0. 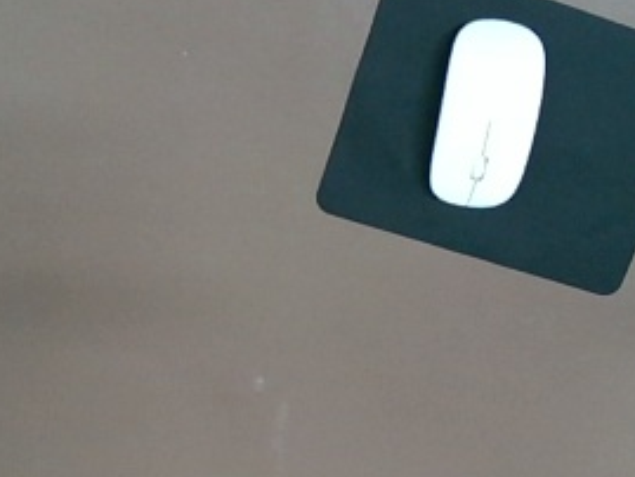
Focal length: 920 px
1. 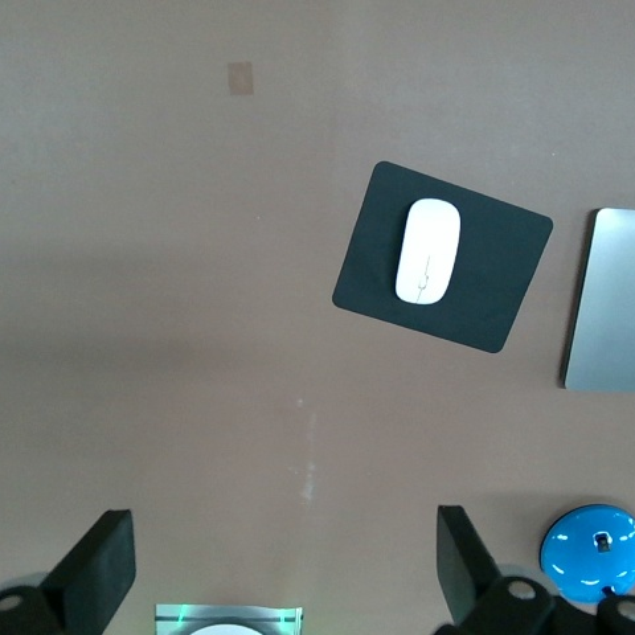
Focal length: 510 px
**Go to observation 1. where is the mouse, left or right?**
Right.

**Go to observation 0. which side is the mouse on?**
Right.

